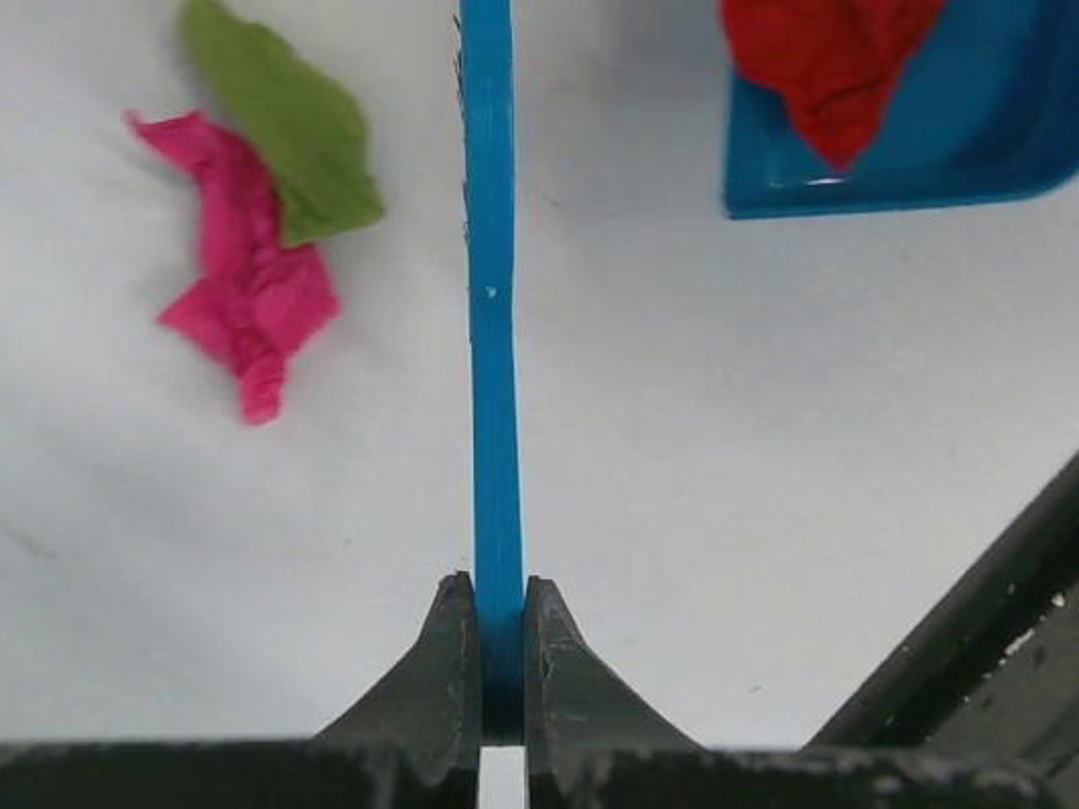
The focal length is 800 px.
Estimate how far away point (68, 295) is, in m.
0.288
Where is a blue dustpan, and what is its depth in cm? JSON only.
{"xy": [1019, 86], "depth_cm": 24.5}
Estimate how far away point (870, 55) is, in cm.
22.7
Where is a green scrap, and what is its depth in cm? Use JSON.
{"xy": [295, 114], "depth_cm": 26.0}
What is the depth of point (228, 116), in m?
0.278
